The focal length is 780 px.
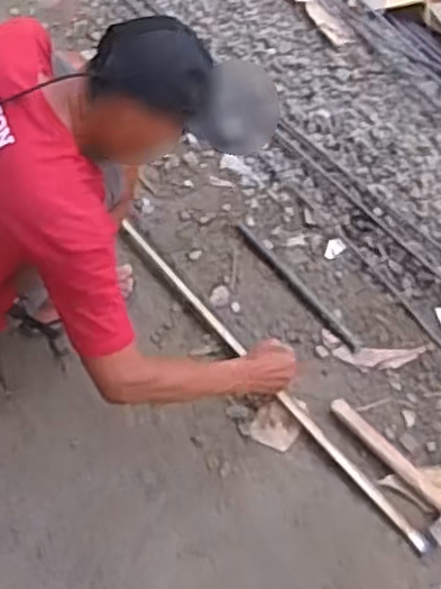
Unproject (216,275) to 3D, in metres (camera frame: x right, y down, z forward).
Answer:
(-0.011, -0.048, 1.771)

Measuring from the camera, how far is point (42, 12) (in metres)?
2.157

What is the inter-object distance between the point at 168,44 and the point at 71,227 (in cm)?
31.3

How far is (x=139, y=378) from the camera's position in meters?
1.347

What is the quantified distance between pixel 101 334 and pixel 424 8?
1.106 metres

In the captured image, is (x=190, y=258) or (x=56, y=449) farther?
(x=190, y=258)

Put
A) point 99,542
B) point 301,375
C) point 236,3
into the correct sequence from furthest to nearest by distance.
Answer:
point 236,3 → point 301,375 → point 99,542

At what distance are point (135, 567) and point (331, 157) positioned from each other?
955 mm

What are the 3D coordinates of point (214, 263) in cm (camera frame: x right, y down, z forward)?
(-1.3, -7.6, 178.4)

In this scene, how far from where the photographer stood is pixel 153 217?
183.4 cm

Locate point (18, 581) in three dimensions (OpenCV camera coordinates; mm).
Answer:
(-358, 496, 1479)

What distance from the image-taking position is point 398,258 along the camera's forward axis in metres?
1.730

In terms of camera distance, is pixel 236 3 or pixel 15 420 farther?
pixel 236 3

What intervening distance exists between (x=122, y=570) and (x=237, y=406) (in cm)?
36.6

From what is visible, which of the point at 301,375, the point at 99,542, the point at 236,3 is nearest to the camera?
the point at 99,542

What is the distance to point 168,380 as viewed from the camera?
1.378 meters

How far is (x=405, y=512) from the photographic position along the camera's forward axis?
1522 mm

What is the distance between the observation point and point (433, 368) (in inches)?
64.82

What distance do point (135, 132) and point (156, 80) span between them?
89 mm

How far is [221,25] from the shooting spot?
6.570 feet

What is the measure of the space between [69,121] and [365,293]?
31.98 inches

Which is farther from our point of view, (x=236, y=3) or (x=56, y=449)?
(x=236, y=3)

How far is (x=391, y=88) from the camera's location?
69.71 inches
